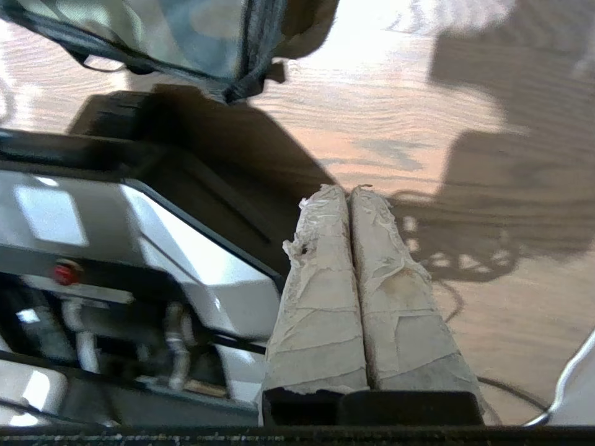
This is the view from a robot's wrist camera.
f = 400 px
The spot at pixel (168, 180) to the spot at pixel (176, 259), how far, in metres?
0.076

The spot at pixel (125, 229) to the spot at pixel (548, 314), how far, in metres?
0.631

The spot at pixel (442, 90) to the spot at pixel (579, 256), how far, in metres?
0.320

